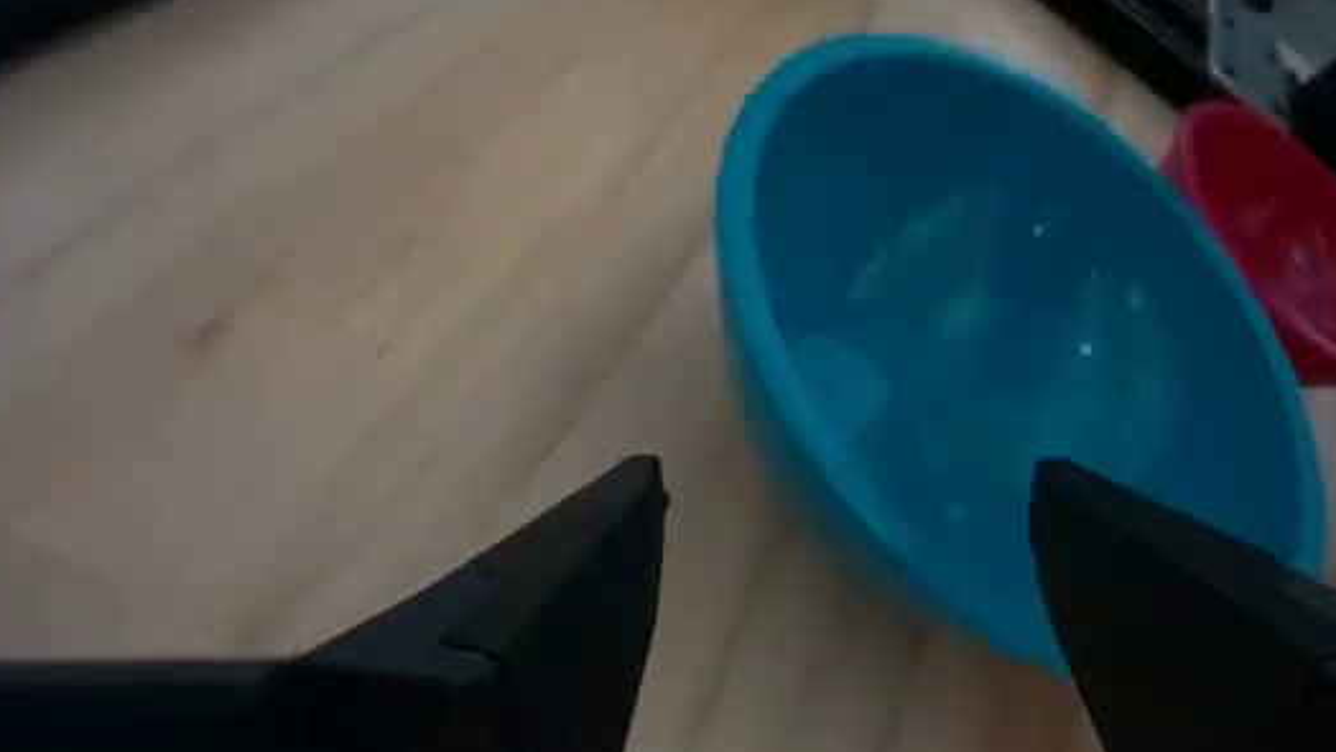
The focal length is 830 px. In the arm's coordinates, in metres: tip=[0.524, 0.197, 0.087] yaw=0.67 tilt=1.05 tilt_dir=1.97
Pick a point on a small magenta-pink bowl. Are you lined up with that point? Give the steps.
Small magenta-pink bowl: pixel (1296, 248)
Where the gripper would land if lowered straight down: (685, 653)
Error right in the image: about 0.219 m
Error up in the image: about 0.171 m
Image right, in the arm's axes = (cos(yaw), sin(yaw)) = (cos(0.67), sin(0.67)) = (0.784, 0.621)
Image up, in the arm's axes = (-sin(yaw), cos(yaw)) = (-0.621, 0.784)
Move = error right * image right + error up * image up = 0.219 * (0.784, 0.621) + 0.171 * (-0.621, 0.784) = (0.066, 0.270) m
New position = tip + move = (0.524, 0.197) + (0.066, 0.270) = (0.590, 0.467) m
Distance to move = sqrt(0.066^2 + 0.270^2) = 0.278 m
Lined up (within 0.02 m)? 0.278 >= 0.02, so no
